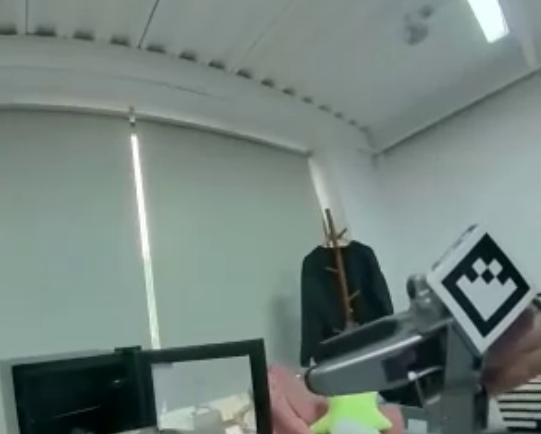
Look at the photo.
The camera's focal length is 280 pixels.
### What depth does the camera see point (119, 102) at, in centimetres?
181.4 centimetres.

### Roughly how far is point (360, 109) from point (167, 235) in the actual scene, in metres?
2.705 metres.

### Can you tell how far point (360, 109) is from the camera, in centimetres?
337.9 centimetres.

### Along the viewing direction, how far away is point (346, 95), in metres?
3.079 metres.

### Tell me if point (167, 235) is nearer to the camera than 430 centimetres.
Yes.

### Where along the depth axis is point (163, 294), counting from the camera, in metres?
1.575 metres.

